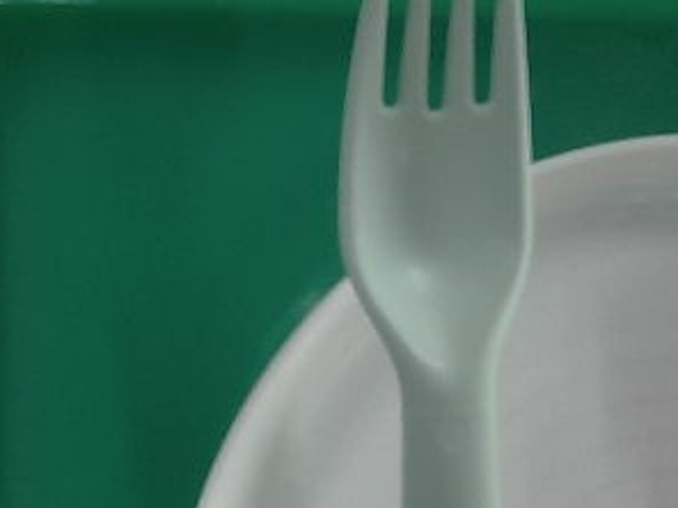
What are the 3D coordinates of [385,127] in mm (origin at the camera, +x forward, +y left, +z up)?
(152, -7, 18)

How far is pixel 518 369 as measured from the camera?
198 mm

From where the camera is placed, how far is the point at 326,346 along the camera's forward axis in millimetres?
182

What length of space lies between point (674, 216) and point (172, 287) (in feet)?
0.30

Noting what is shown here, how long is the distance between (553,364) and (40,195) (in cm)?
10.0

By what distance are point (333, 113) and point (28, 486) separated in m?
0.09

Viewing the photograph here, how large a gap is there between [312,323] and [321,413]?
0.87 inches

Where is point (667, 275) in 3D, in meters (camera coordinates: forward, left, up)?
(0.197, -0.061, -0.004)

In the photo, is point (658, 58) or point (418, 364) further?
point (658, 58)

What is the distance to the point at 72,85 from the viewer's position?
0.645 feet

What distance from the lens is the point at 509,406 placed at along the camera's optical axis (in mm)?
198

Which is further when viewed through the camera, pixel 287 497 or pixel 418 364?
pixel 287 497

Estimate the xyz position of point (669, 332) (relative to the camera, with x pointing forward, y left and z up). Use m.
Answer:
(0.199, -0.062, -0.015)

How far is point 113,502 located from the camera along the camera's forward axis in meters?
0.20

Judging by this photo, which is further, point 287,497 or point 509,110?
point 287,497

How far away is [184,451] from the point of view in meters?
0.20

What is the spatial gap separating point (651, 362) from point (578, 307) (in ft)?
0.06

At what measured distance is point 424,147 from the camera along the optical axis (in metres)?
0.15

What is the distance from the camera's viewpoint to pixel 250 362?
0.663ft

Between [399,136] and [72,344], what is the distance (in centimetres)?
8.4

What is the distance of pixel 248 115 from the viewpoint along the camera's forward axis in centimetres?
19.8
